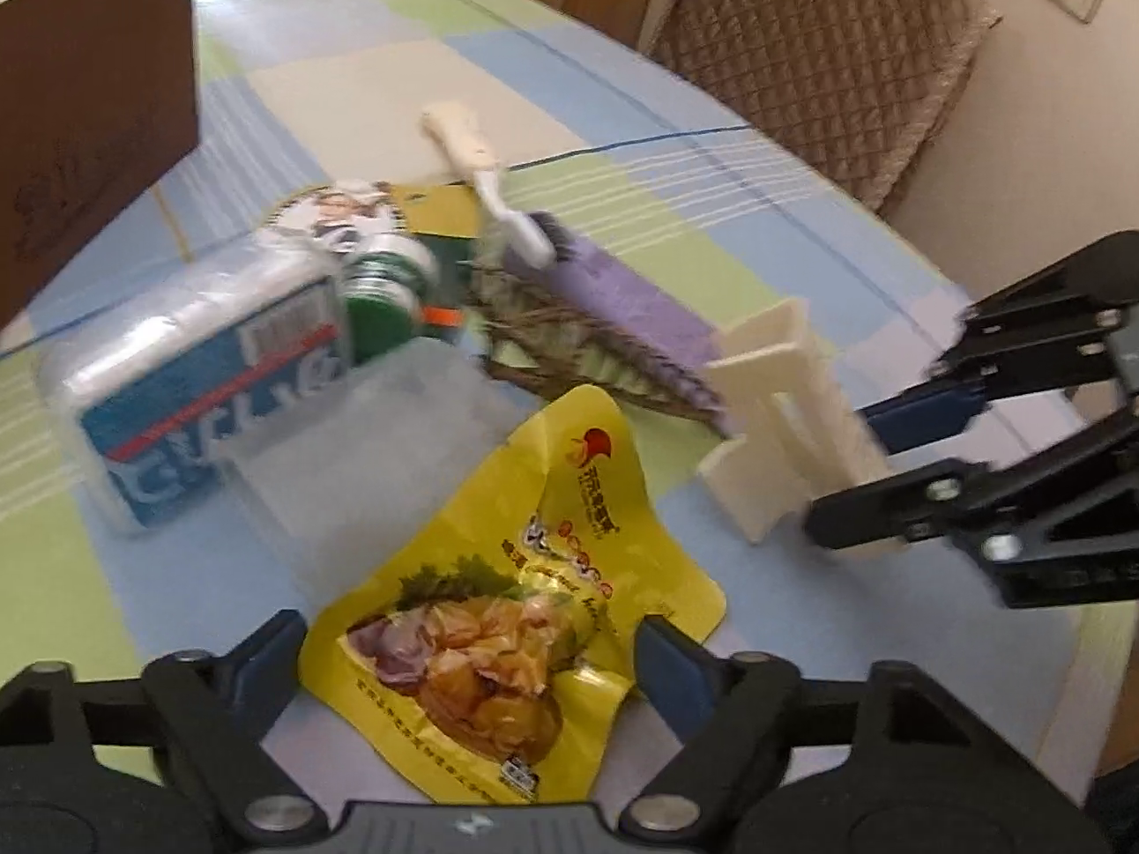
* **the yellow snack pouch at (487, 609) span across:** 6.3 centimeters
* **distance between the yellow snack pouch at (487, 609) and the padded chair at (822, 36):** 84.2 centimeters
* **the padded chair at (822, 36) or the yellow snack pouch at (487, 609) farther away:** the padded chair
